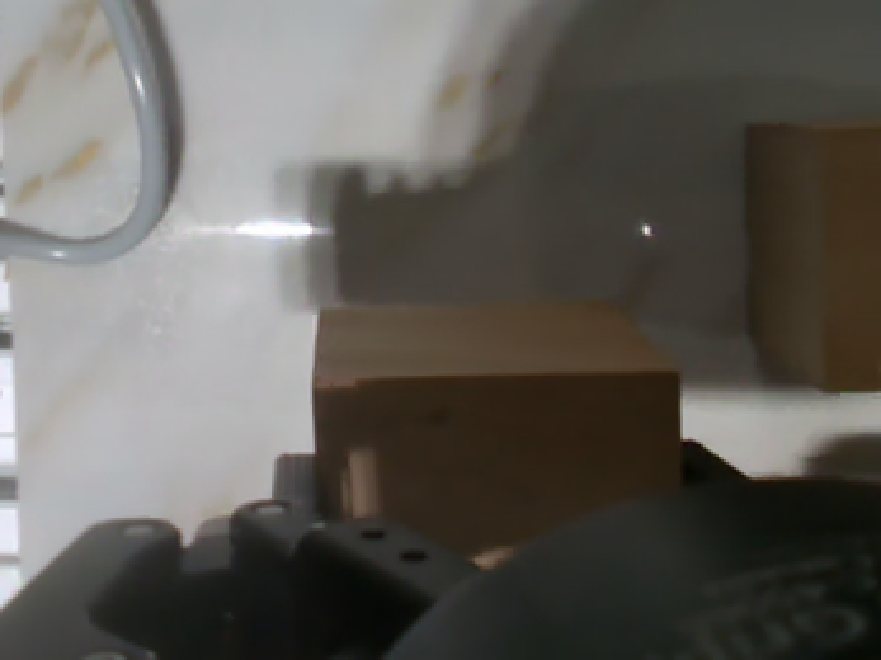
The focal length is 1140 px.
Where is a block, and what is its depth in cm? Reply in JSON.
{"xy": [493, 407], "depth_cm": 15.9}
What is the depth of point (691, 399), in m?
0.314
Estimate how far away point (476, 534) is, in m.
0.161
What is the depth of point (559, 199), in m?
0.313
